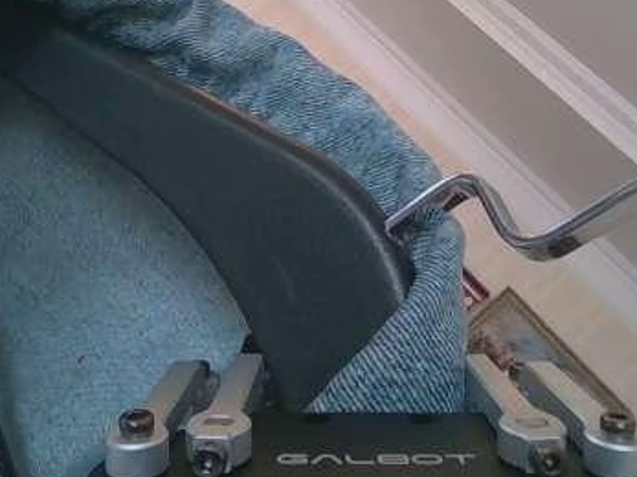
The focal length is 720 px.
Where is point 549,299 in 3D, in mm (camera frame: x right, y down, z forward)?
(1117, 294, 3501)

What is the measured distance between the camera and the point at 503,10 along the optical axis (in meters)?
2.818

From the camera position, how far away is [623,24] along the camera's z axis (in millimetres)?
2320

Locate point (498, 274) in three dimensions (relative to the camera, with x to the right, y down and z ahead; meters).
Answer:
(0.887, 0.173, 3.570)

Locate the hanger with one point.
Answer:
(208,171)

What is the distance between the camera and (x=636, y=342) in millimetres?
3392

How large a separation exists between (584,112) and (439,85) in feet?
3.738

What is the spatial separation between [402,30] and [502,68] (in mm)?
778

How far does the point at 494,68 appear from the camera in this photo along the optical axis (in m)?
3.030

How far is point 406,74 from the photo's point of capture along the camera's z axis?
12.651ft

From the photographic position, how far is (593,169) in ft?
9.726

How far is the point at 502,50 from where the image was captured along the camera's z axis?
2.848 m

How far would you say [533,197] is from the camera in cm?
359.6
